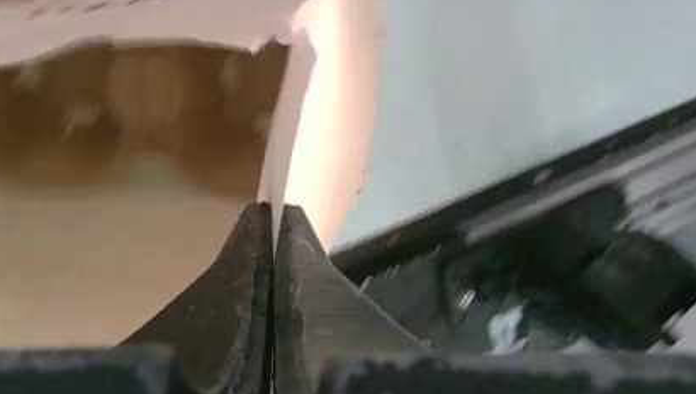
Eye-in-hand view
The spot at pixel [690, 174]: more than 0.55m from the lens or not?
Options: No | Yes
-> Yes
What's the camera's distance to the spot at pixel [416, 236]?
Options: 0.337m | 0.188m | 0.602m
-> 0.602m
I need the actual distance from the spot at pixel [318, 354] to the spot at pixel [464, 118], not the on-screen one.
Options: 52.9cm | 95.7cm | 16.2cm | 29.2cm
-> 52.9cm
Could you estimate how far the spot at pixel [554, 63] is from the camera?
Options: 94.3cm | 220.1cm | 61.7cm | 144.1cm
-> 61.7cm
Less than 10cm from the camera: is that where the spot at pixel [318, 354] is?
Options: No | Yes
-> Yes
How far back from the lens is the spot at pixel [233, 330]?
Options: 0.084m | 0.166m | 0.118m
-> 0.084m
